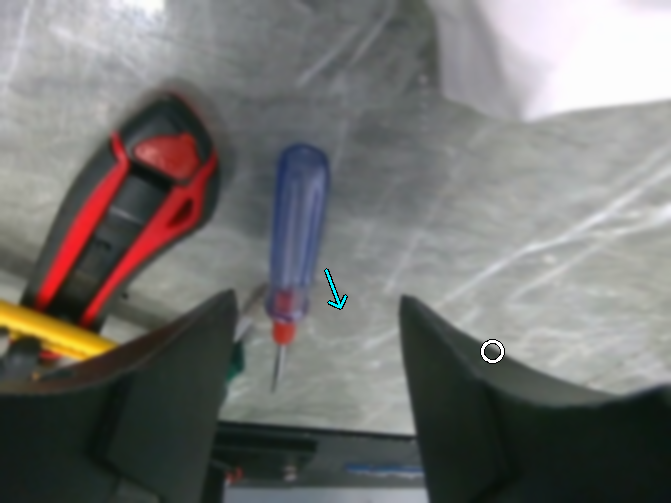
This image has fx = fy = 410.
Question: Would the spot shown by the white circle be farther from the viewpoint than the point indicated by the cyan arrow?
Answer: No.

